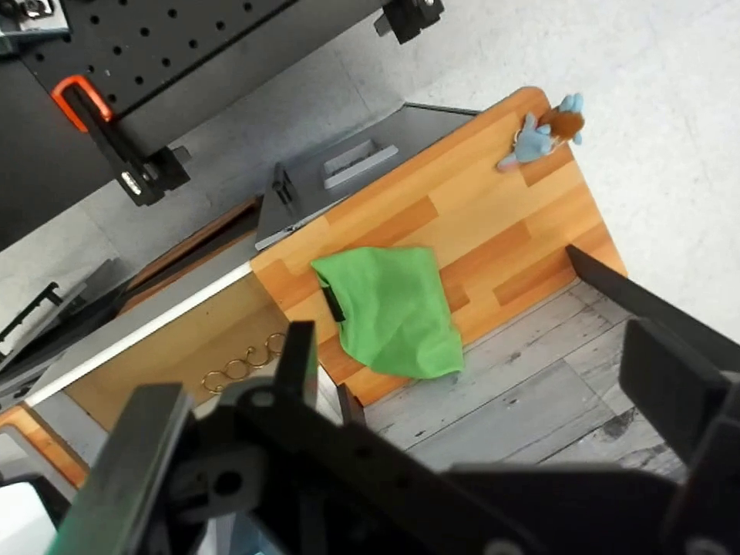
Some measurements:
Input: Give me the depth of the spot at pixel (290, 117). Report lengths in cm. Roughly is fine. Format: JSON
Output: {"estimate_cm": 117}
Input: What's the distance from my viewpoint to the spot at pixel (579, 515), in cm? Roughly is fine. Format: JSON
Output: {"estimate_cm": 8}
Input: Which one is less deep in the scene, the spot at pixel (635, 206) or the spot at pixel (406, 361)? Format: JSON
Output: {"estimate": "spot at pixel (406, 361)"}
Input: What depth does the camera see the spot at pixel (248, 28) at, in cm? Roughly is fine. Format: JSON
Output: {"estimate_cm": 45}
